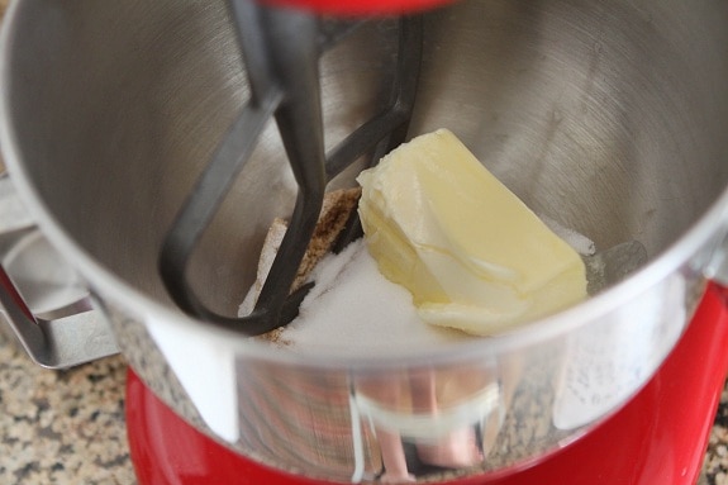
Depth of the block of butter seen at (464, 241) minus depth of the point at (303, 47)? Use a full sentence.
The range offset of the block of butter seen at (464, 241) beyond the point at (303, 47) is 9.7 cm.
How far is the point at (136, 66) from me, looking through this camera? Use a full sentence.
The distance from the camera to the point at (136, 66) is 50.6 cm.
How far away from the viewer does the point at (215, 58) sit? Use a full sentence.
From the lens, the point at (215, 58) is about 54.1 cm away.
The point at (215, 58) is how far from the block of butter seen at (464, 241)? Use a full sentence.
Between the block of butter seen at (464, 241) and the point at (215, 58), the distance is 12.1 cm.
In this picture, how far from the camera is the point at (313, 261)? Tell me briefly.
The point at (313, 261) is at a depth of 56.5 cm.
